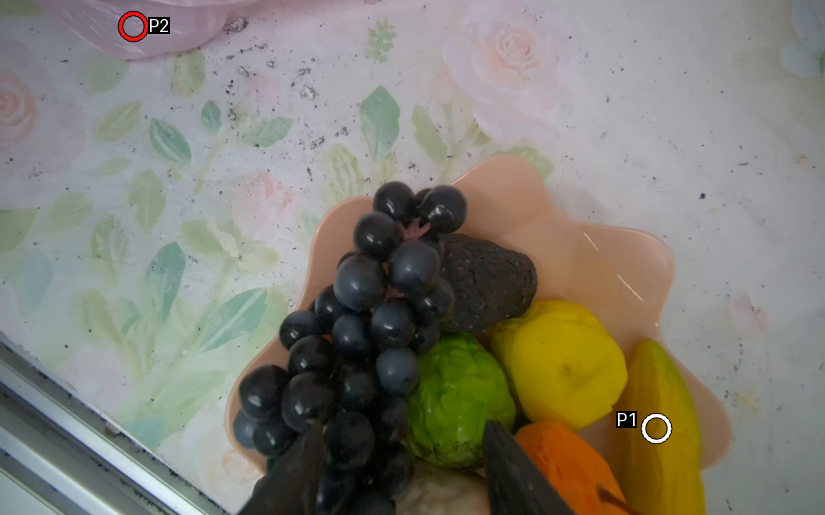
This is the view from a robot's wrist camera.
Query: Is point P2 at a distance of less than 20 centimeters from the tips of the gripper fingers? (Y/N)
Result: N
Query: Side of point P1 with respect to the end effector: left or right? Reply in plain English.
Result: For alignment with point P1, the direction of travel is right.
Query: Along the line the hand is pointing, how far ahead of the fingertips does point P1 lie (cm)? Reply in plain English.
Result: The remaining forward travel before the fingers are even with point P1 is 4 centimeters.
